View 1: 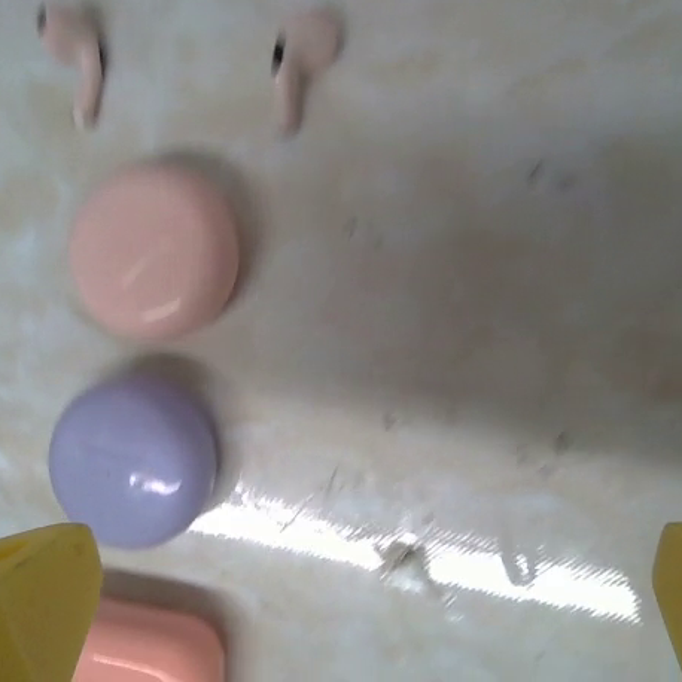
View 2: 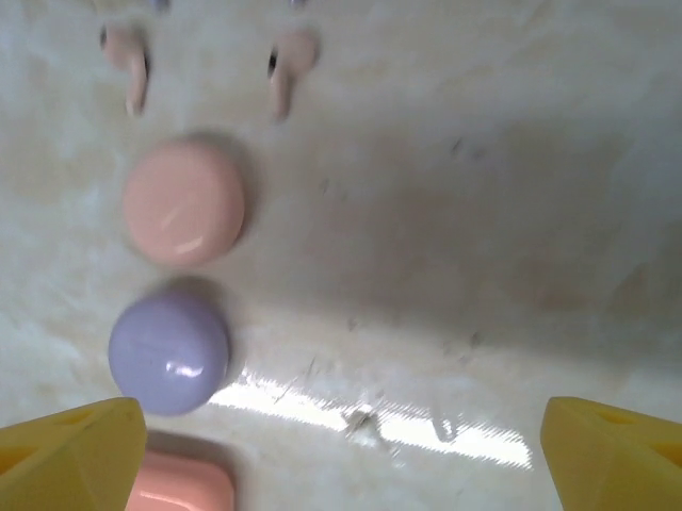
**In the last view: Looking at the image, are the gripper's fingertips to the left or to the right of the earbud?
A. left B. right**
B

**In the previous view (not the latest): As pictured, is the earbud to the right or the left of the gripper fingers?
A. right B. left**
B

